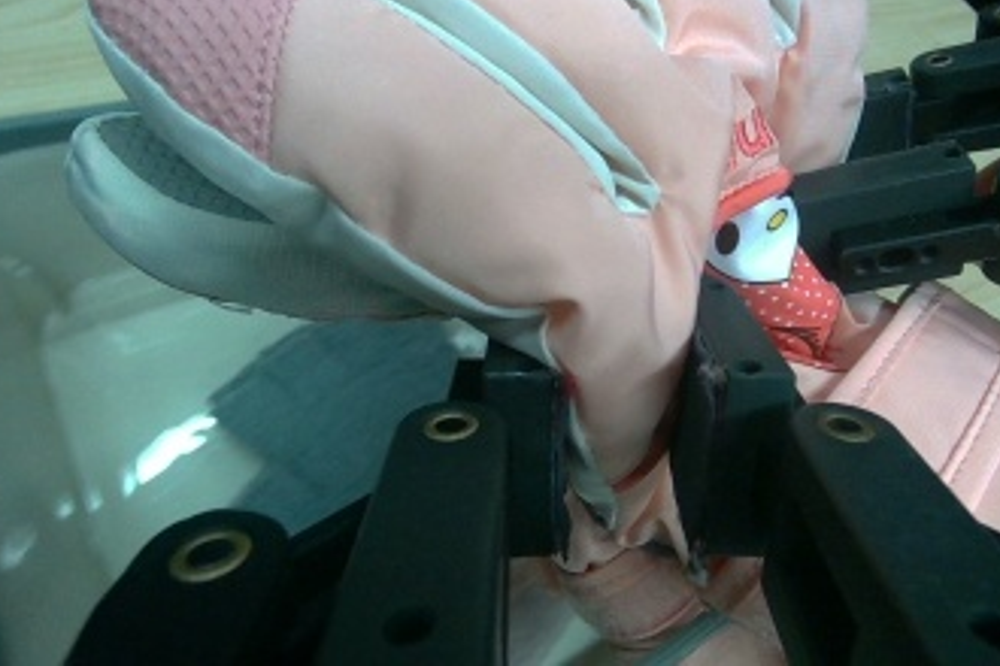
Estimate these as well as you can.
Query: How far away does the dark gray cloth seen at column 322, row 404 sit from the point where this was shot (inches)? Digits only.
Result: 10.7
